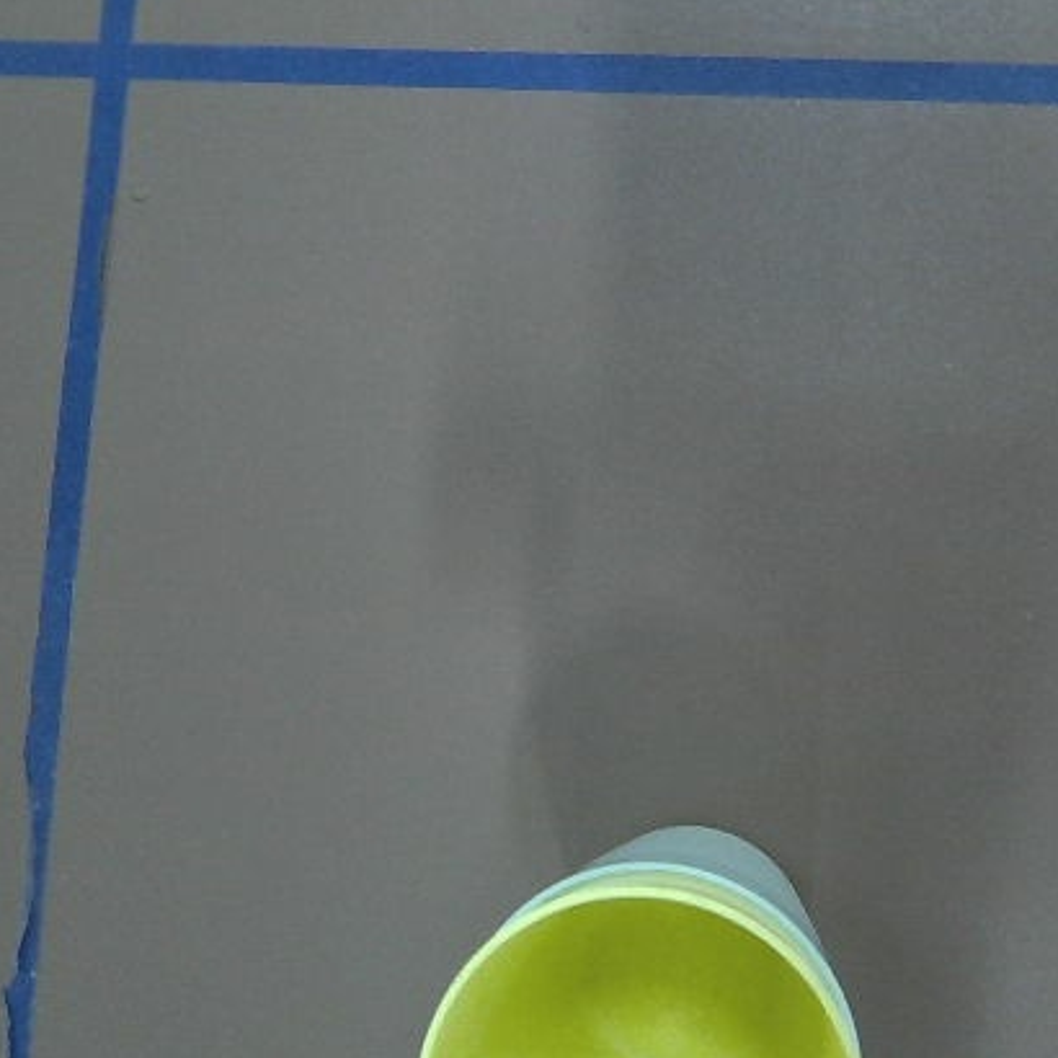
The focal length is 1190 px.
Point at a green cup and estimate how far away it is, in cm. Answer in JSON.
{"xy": [659, 1005], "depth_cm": 28.6}
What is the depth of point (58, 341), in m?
0.33
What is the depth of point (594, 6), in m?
0.31
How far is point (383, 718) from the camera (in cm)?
31.4
